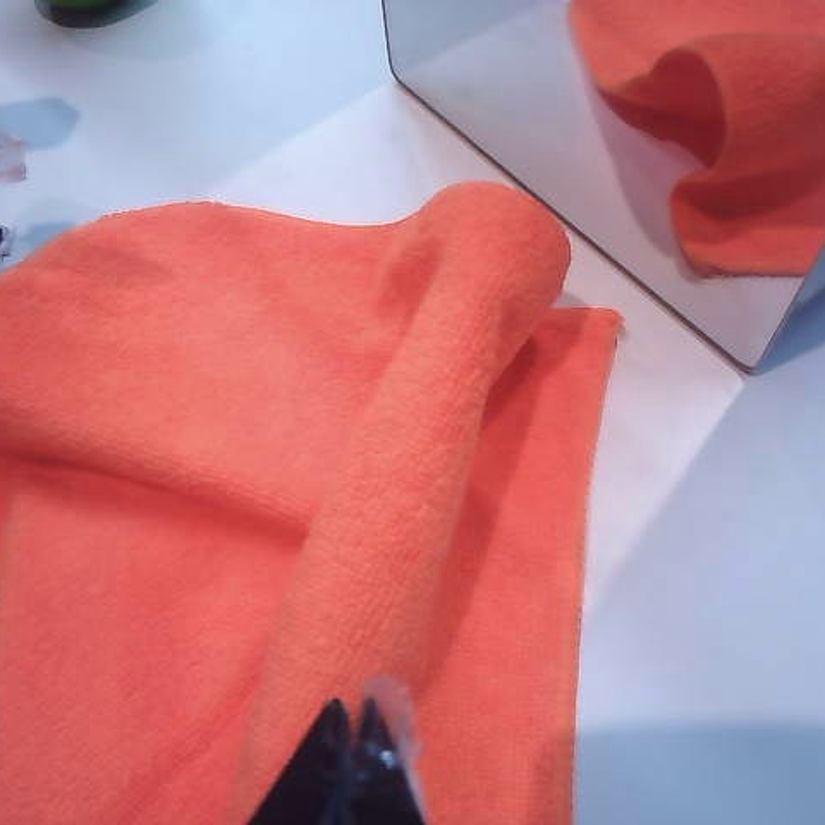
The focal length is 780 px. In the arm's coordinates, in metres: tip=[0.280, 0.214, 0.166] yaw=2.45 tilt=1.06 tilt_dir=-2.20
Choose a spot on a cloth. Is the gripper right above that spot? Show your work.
Cloth: at (256, 463)
Where the gripper would land: (451, 784)
Gap right in the picture ≈ -0.059 m
Gap up in the picture ≈ 0.086 m
Picture right, in the arm's axes = (cos(yaw), sin(yaw)) = (cos(2.45), sin(2.45)) = (-0.770, 0.638)
Picture up, in the arm's axes = (-sin(yaw), cos(yaw)) = (-0.638, -0.770)
Move = gap right × picture right + gap up × picture up = -0.059 × (-0.770, 0.638) + 0.086 × (-0.638, -0.770) = (-0.009, -0.104) m
Target = tip + move = (0.280, 0.214) + (-0.009, -0.104) = (0.271, 0.110) m
Distance to move = √((-0.009)² + (-0.104)²) = 0.104 m
Lined up (within 0.02 m)? 0.104 ≥ 0.02, so no
